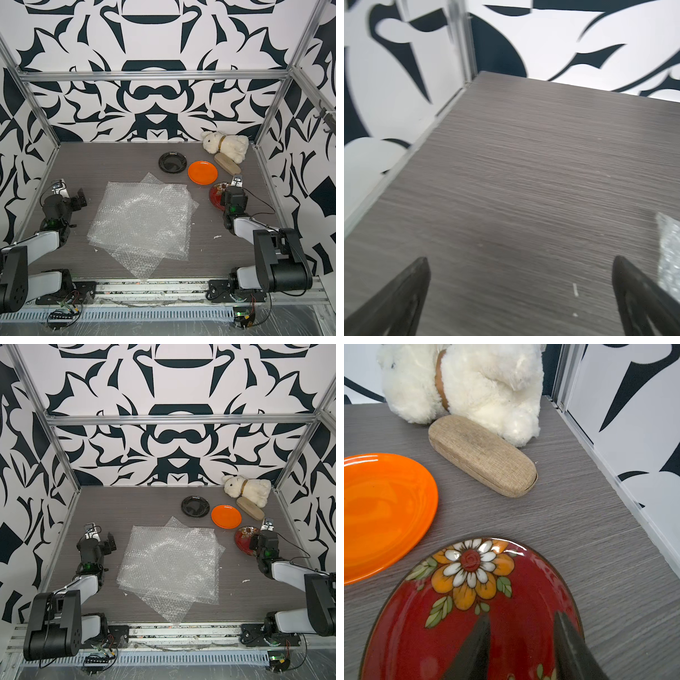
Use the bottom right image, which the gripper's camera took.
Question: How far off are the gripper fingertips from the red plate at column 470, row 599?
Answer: about 8.8 cm

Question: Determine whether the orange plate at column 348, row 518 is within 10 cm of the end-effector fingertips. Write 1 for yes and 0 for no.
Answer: 0

